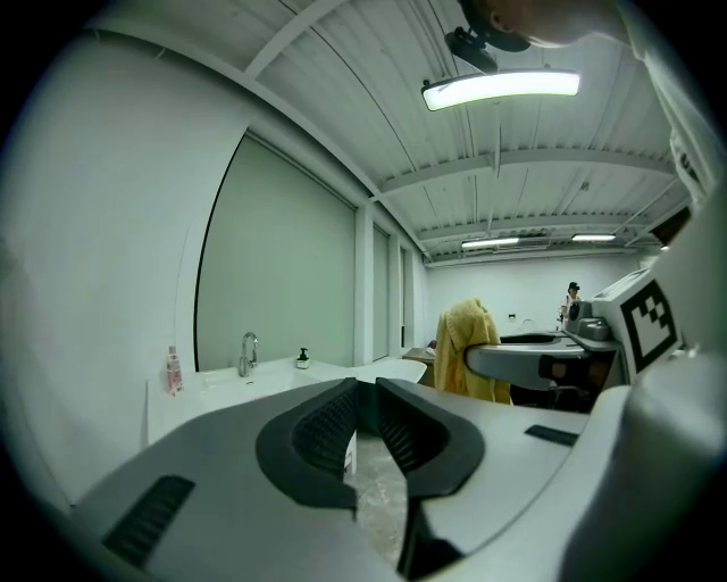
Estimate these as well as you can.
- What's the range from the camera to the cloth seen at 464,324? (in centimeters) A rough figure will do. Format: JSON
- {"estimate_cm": 16}
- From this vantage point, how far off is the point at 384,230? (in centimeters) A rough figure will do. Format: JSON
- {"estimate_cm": 302}
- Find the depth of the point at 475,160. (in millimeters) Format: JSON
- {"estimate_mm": 1528}
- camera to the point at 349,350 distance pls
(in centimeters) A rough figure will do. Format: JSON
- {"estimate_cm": 198}
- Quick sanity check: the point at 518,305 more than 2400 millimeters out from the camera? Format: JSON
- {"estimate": true}
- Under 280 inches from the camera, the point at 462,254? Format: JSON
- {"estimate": true}
